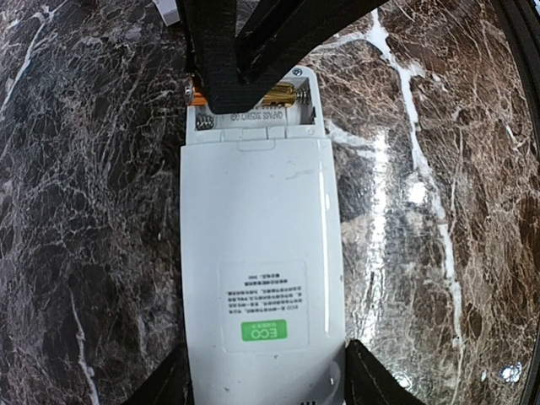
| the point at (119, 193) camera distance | 11.4 centimetres |
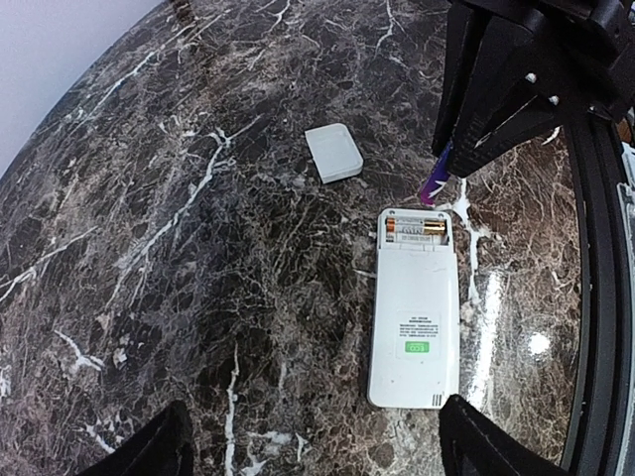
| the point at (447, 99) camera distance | 14.2 centimetres |
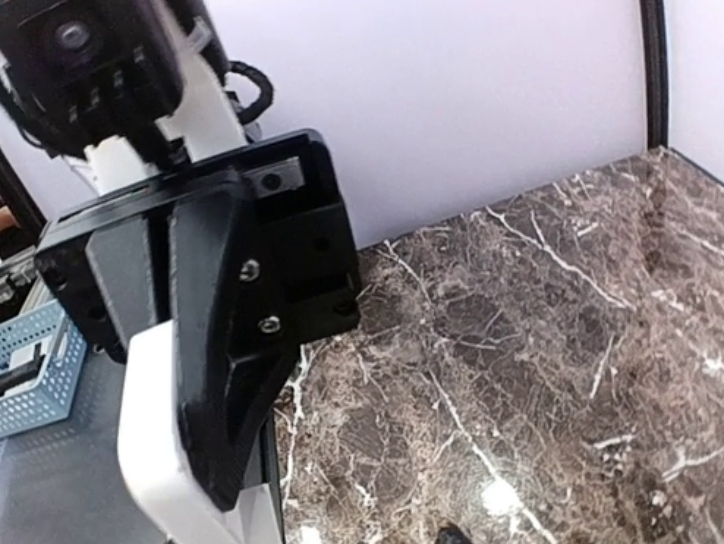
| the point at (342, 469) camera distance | 46.5 centimetres |
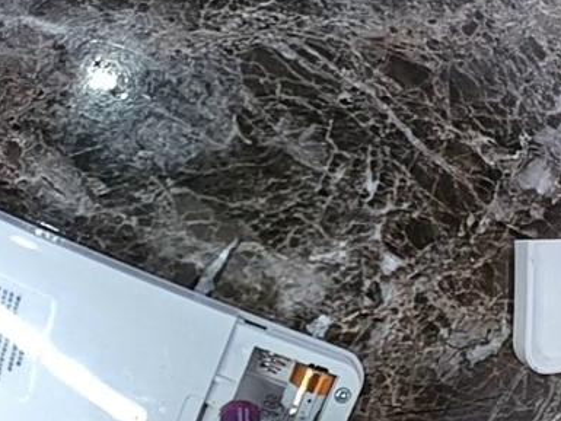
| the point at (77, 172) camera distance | 12.9 centimetres |
